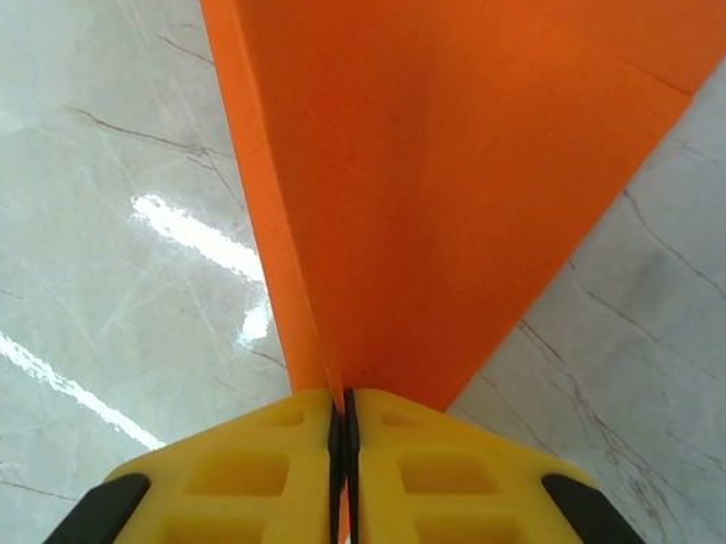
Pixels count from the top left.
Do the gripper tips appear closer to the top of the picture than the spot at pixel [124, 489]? Yes.
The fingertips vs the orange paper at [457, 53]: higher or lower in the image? Lower.
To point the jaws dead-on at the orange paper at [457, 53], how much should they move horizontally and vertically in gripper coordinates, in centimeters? 1.5 cm to the right, 5.8 cm up.
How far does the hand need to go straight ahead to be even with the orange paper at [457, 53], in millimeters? ~11 mm.
